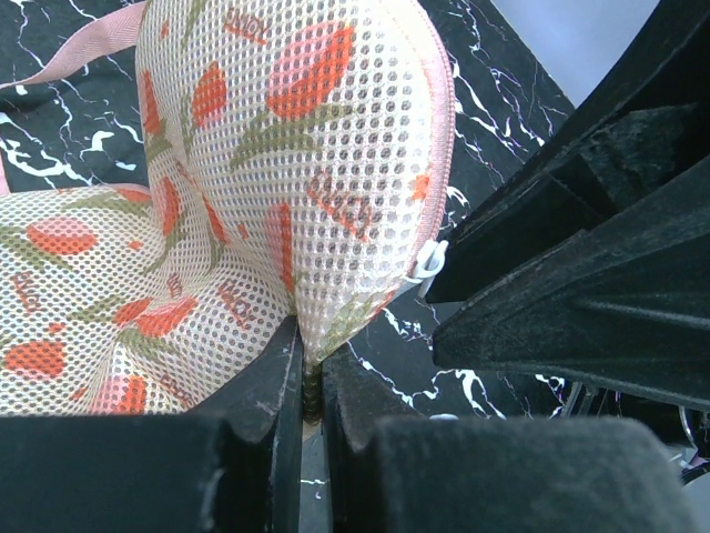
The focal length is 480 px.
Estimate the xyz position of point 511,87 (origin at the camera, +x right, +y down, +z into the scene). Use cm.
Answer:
(15.3, -17.6, 48.3)

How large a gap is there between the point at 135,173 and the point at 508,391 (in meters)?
0.32

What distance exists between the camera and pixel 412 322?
0.36 metres

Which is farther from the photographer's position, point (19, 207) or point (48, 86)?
point (48, 86)

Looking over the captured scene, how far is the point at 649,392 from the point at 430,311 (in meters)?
0.25

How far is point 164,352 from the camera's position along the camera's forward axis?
5.97 inches

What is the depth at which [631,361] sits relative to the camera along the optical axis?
0.391 feet

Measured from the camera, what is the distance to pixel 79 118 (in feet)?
0.87

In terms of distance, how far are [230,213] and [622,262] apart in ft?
0.32

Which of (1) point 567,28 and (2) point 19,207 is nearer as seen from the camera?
(2) point 19,207

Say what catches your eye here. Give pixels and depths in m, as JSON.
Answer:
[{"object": "laundry bag", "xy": [223, 199], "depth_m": 0.138}]

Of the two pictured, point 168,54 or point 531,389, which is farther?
point 531,389

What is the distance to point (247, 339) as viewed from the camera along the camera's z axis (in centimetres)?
13.8

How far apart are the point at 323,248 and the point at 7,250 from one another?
6.75 inches

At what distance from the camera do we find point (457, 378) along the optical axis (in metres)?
0.37

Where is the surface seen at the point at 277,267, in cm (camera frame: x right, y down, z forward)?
(-2.0, 0.0, 12.5)

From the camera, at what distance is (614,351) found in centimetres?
11.9

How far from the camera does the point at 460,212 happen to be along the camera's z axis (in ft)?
1.34
